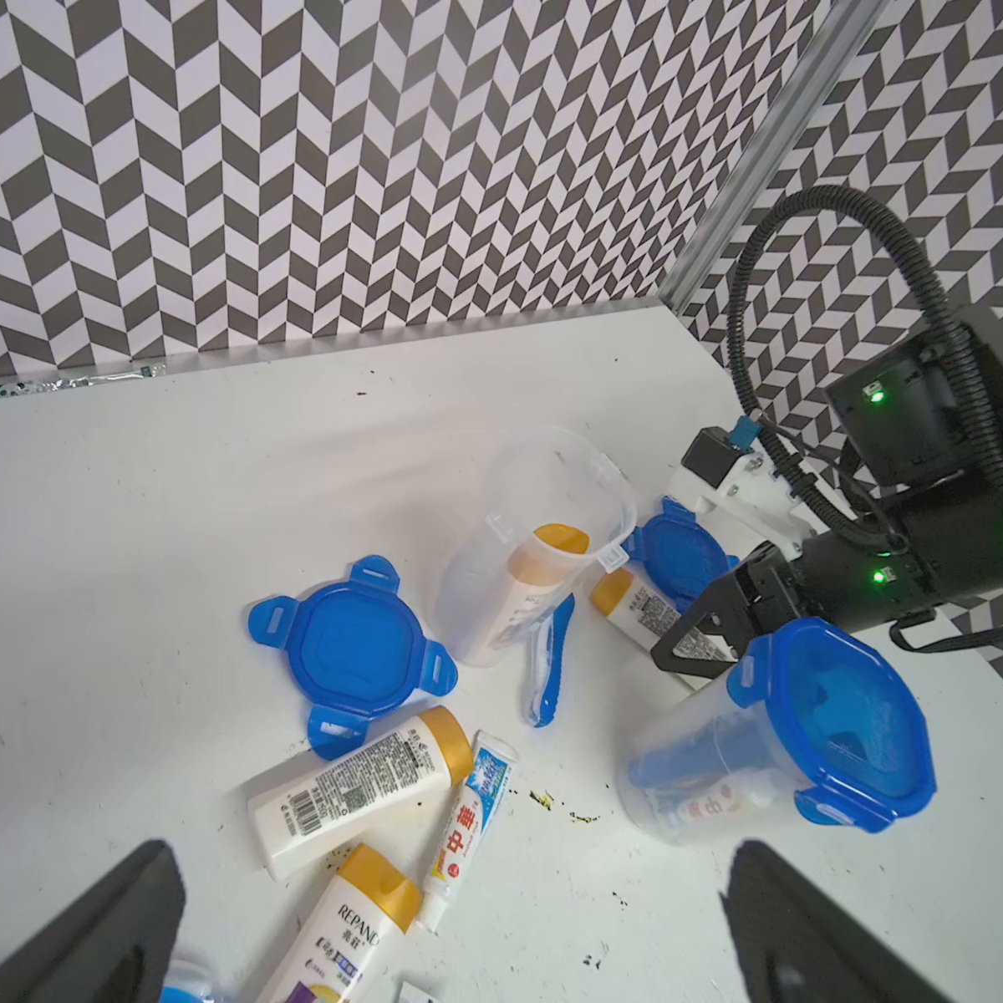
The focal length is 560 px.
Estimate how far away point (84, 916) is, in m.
0.07
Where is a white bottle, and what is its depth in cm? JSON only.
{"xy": [314, 812], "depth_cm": 27.8}
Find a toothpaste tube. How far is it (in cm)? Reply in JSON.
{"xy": [481, 791], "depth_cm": 32.6}
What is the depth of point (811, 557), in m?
0.31
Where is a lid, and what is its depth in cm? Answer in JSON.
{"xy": [838, 701], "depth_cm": 26.1}
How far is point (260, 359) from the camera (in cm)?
48.4
